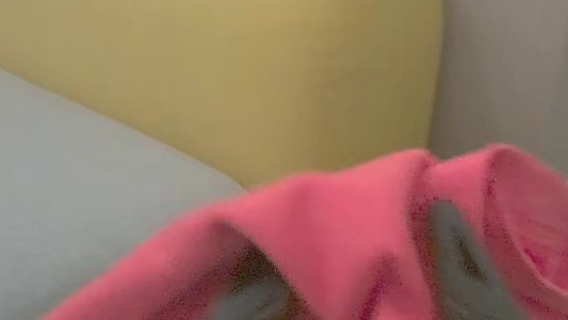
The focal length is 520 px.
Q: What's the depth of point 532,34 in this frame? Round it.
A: 74 cm
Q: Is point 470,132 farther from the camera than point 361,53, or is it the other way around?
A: Point 470,132
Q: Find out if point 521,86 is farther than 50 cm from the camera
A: Yes
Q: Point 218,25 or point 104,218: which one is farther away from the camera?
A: Point 218,25
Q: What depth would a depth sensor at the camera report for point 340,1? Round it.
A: 64 cm
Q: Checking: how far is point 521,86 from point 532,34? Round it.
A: 8 cm
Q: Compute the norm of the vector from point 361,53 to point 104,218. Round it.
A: 37 cm
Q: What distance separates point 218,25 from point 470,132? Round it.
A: 44 cm
